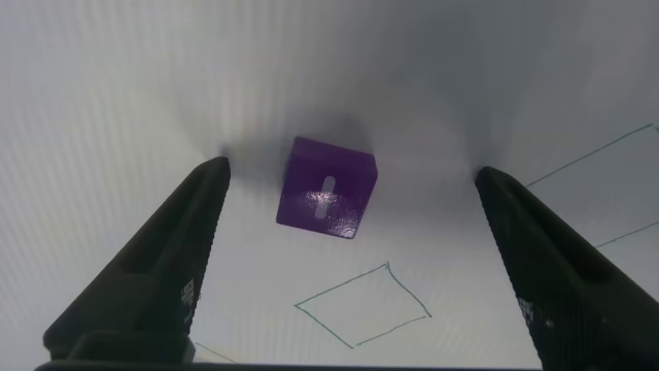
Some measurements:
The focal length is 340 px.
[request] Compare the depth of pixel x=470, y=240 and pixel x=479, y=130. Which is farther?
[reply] Pixel x=470, y=240.
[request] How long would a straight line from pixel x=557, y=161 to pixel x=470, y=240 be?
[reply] Approximately 1.8 in.
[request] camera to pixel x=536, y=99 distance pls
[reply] Approximately 4.4 in.
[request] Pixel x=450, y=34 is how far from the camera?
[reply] Approximately 4.0 in.
